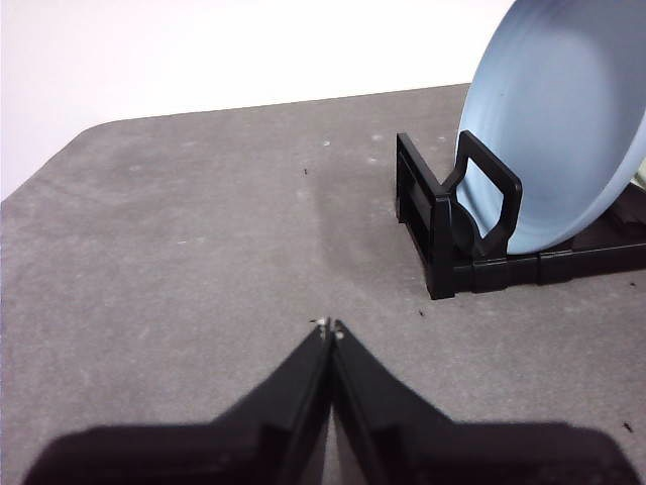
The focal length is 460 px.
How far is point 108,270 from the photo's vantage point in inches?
14.83

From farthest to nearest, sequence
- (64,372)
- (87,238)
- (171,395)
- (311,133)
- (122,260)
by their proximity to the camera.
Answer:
(311,133), (87,238), (122,260), (64,372), (171,395)

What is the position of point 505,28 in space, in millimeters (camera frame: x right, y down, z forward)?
(138, -169, 364)

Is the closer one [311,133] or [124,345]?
[124,345]

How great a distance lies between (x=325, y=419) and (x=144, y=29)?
2.263 ft

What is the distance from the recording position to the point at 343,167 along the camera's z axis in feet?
1.654

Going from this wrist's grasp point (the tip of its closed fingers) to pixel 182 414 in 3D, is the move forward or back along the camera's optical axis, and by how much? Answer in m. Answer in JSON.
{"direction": "forward", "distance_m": 0.131}

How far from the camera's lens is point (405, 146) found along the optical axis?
35.4cm

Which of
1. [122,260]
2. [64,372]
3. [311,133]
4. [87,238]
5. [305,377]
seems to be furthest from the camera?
[311,133]

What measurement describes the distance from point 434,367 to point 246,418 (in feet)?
0.676

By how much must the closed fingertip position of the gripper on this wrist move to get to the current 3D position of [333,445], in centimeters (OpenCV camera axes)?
(0.0, 7.1, 10.6)

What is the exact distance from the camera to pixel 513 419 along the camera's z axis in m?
0.234

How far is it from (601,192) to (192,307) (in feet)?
0.873

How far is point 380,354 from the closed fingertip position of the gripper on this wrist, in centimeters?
16.2

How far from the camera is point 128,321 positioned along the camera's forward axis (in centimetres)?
32.2

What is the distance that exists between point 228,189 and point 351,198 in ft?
0.443

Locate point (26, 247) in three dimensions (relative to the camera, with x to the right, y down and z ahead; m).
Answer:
(-0.277, 0.004, 0.420)

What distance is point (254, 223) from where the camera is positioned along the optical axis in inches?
16.52

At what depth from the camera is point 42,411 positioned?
0.868 ft

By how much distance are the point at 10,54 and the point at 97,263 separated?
0.471 meters

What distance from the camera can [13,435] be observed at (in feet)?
0.830

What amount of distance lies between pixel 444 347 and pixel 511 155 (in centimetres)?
17.2

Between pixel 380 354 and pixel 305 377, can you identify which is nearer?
pixel 305 377

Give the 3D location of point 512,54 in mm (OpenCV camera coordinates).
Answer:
(145, -151, 368)

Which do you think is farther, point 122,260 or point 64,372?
point 122,260

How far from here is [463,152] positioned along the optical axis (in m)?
0.372

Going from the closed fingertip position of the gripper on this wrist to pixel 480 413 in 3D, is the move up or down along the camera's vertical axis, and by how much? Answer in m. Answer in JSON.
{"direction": "down", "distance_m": 0.059}
